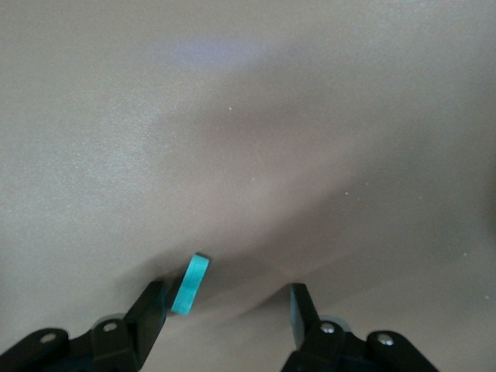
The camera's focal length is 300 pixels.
gripper line-up move for the small teal letter @ column 191, row 285 ... Left by 17 mm, up by 16 mm.
the small teal letter @ column 191, row 285 depth value ... 140 mm.
